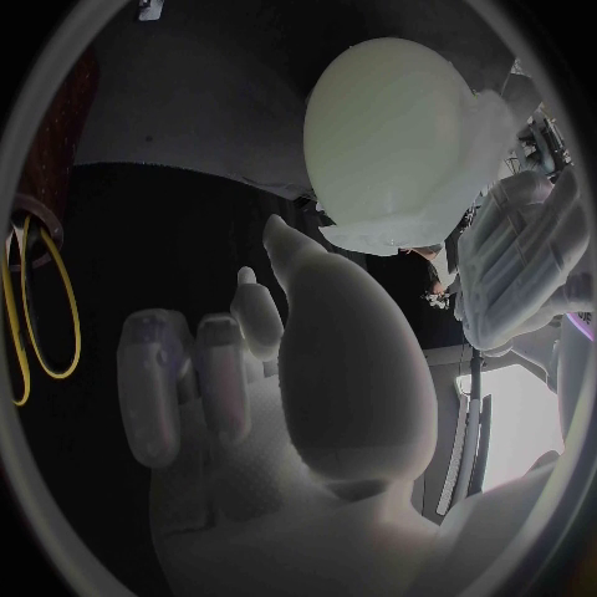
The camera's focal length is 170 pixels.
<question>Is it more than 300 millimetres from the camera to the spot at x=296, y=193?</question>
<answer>yes</answer>
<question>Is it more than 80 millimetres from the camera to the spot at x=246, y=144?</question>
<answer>yes</answer>
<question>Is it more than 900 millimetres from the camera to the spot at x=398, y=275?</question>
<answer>yes</answer>
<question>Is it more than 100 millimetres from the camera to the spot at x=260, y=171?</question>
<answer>yes</answer>
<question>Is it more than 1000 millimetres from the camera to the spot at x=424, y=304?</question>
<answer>yes</answer>
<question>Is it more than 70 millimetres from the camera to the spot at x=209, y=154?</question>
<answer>yes</answer>
